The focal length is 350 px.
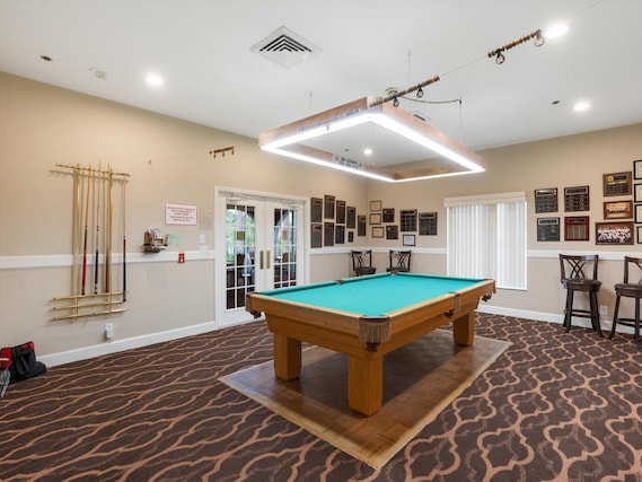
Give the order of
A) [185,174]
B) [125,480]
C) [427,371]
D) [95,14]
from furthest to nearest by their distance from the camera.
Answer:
1. [185,174]
2. [427,371]
3. [95,14]
4. [125,480]

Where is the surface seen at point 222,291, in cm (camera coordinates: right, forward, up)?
(-141, 504, -73)

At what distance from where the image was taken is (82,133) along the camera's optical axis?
148 inches

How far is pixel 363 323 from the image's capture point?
2256 millimetres

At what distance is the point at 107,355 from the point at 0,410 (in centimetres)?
120

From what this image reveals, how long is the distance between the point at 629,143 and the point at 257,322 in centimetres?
574

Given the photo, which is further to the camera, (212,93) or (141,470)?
(212,93)

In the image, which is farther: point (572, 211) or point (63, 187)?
point (572, 211)

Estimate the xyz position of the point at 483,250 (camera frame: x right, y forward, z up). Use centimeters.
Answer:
(279, 601, -16)

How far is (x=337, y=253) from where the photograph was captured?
6866 mm

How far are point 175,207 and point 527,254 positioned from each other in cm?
524

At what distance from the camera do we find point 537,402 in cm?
278

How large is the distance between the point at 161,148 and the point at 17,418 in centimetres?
304

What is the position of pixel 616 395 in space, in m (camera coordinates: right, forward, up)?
(2.44, 2.88, -1.27)

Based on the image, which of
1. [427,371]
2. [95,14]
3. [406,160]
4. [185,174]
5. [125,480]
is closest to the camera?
[125,480]

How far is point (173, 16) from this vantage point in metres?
2.54

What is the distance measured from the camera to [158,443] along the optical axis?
7.50 feet

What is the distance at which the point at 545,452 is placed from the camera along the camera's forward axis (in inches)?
85.7

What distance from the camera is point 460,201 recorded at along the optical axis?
6.09 meters

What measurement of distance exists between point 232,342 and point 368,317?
263cm

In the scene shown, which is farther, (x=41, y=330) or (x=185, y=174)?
(x=185, y=174)

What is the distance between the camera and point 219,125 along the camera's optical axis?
480 centimetres

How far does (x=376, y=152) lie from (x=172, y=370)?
469 centimetres
